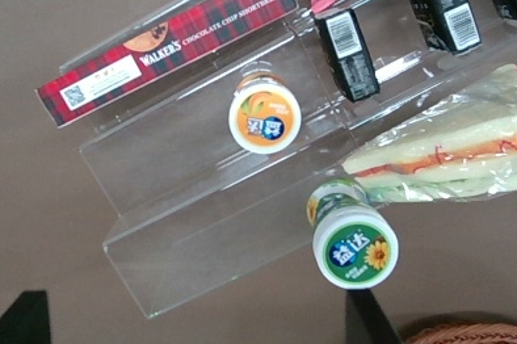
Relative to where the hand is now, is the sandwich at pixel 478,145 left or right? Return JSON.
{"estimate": "right"}
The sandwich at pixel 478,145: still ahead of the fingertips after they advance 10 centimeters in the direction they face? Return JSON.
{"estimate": true}
